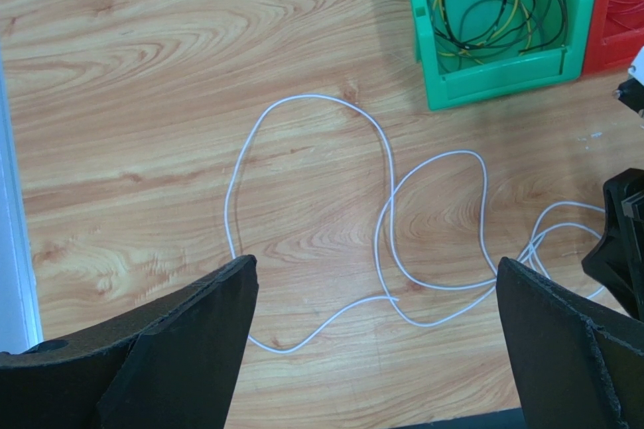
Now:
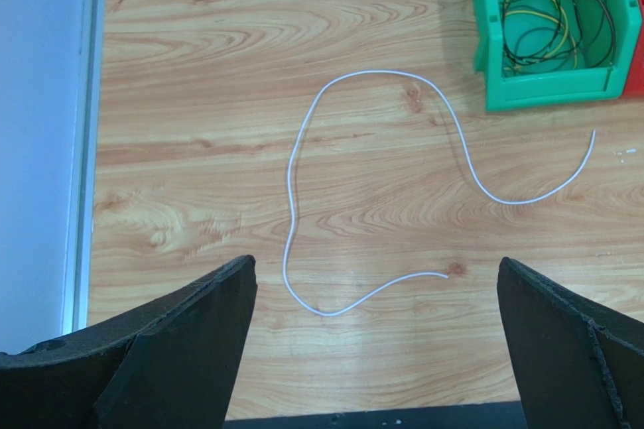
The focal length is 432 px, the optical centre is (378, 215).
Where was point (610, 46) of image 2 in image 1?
[562, 23]
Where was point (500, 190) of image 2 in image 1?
[455, 195]
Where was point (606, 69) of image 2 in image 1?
[560, 51]
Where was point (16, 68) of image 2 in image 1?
out of view
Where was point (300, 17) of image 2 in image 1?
[215, 18]
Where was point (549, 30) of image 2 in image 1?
[496, 0]
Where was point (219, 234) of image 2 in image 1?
[165, 274]
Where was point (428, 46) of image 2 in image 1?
[362, 35]
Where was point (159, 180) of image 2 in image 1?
[94, 223]
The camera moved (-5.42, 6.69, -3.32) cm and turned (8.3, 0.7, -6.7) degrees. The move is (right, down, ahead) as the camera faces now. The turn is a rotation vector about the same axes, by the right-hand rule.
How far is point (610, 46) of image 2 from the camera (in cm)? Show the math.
In image 1: (562, 23)
Lens distortion: small
Corrected for the turn = (562, 23) rotated by (-8.3, -0.7, 6.7) degrees = (564, 115)
Parallax in y = 115 - 46 = 69 px
Pixels from centre = 115 - 215 = -100 px
Depth = (focal length * move down - pixels from centre * move ahead) / parallax = (432 * 6.69 - (-100) * (-3.32)) / 69 = (2890.08 - 332) / 69 = 2558.08 / 69 = 37.1 cm
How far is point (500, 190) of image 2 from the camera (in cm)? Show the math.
In image 1: (455, 195)
Lens distortion: small
Corrected for the turn = (455, 195) rotated by (-8.3, -0.7, 6.7) degrees = (448, 266)
Parallax in y = 266 - 190 = 76 px
Pixels from centre = 266 - 215 = 51 px
Depth = (focal length * move down - pixels from centre * move ahead) / parallax = (432 * 6.69 - 51 * (-3.32)) / 76 = (2890.08 - (-169.32)) / 76 = 3059.4 / 76 = 40.3 cm
